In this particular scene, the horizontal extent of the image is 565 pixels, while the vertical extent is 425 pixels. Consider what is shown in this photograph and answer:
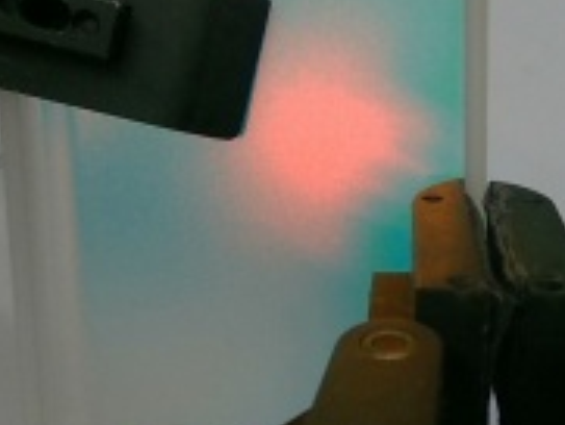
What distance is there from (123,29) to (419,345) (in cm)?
5.9

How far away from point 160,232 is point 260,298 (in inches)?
0.92

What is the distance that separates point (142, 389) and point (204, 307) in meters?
0.03

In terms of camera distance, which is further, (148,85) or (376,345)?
(148,85)

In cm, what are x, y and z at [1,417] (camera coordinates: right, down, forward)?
(-7.6, 5.7, 21.0)

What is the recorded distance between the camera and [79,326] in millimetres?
152

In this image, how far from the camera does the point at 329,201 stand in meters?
0.13

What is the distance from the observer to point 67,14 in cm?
9.7

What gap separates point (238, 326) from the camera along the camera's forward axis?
0.473ft

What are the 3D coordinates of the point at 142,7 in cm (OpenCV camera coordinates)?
(-1.8, -2.8, 9.7)

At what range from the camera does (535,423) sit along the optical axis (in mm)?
73

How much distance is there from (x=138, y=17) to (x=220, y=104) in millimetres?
16

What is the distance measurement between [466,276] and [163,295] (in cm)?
8.2

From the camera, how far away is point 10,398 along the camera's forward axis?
0.699 ft

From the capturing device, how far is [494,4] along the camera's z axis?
0.31 m

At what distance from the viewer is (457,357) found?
7.4 cm

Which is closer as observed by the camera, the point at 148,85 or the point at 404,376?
the point at 404,376

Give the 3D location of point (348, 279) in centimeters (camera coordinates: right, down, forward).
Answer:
(1.3, 1.3, 13.3)

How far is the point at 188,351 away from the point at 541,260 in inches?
3.50

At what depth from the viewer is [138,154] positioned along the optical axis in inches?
5.33
